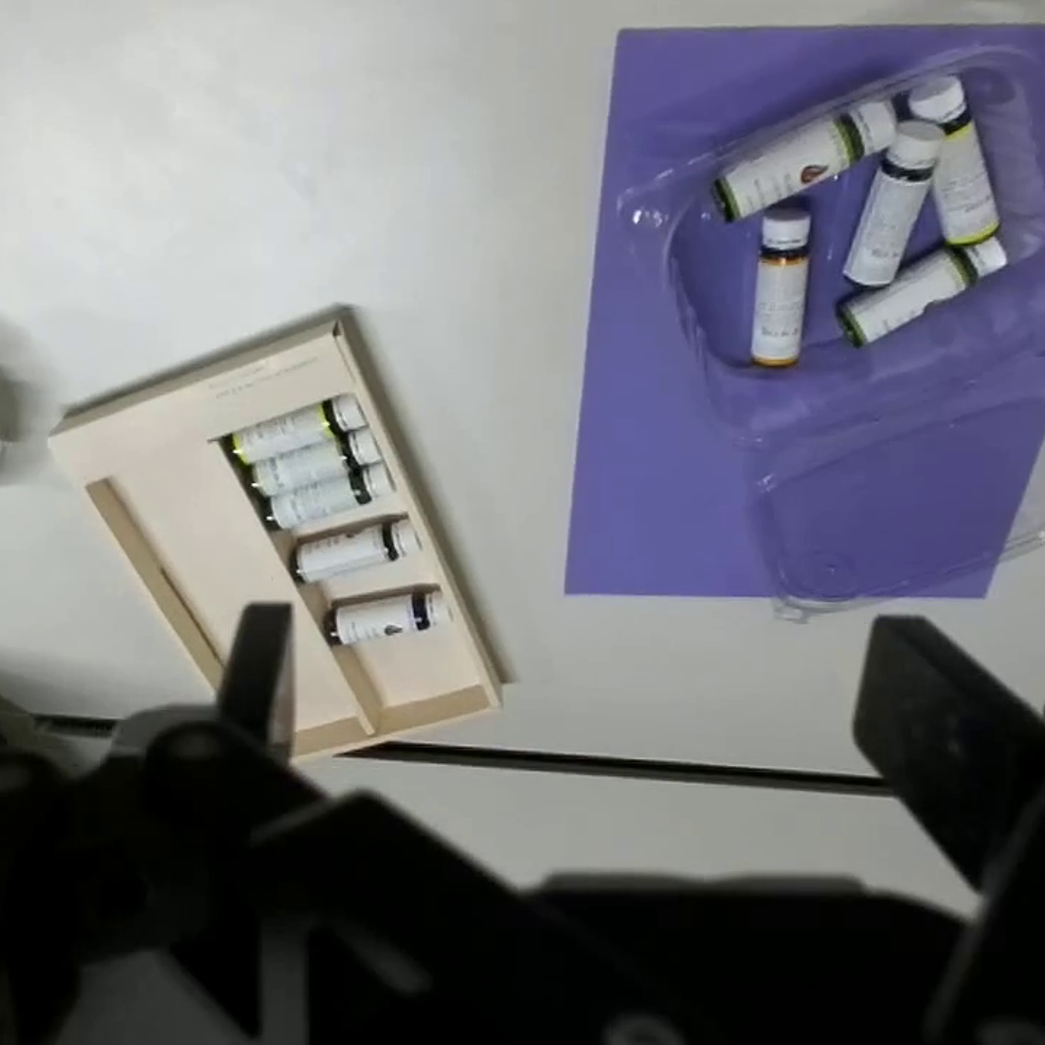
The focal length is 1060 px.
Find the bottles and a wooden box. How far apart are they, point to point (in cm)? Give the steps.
Bottles: at (893, 216), depth ~ 50.5 cm
Wooden box: at (212, 537), depth ~ 66.3 cm
Offset in the image plane ~ 38.1 cm
Depth offset = 66.3 - 50.5 = 15.8 cm
Total distance = sqrt(offset in the image plane**2 + depth offset**2) = sqrt(38.1**2 + 15.8**2) = 41.2 cm
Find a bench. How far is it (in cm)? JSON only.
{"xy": [379, 173], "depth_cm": 53.8}
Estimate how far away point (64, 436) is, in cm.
60.0
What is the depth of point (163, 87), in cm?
51.8
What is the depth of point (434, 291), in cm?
57.0
